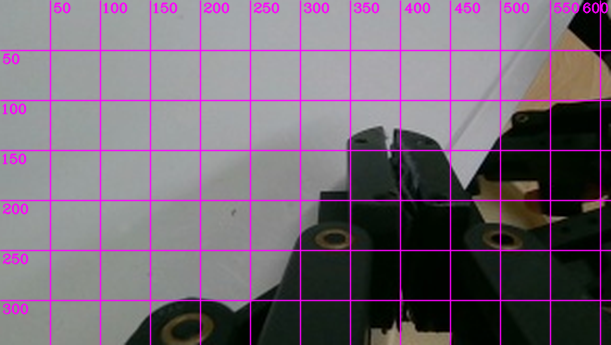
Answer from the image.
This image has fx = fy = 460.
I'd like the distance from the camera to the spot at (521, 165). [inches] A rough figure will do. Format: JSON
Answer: {"answer_in": 8}
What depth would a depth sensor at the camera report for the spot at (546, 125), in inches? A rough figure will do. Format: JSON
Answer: {"answer_in": 8}
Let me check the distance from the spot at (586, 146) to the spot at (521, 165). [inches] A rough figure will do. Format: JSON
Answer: {"answer_in": 1}
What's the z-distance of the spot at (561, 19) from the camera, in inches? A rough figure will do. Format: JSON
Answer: {"answer_in": 7}
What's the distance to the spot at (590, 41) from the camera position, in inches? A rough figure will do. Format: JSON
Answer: {"answer_in": 19}
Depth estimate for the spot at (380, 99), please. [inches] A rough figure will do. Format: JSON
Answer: {"answer_in": 5}
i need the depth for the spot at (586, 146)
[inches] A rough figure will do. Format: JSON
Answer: {"answer_in": 7}
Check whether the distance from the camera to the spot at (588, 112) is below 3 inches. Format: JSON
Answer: {"answer": false}
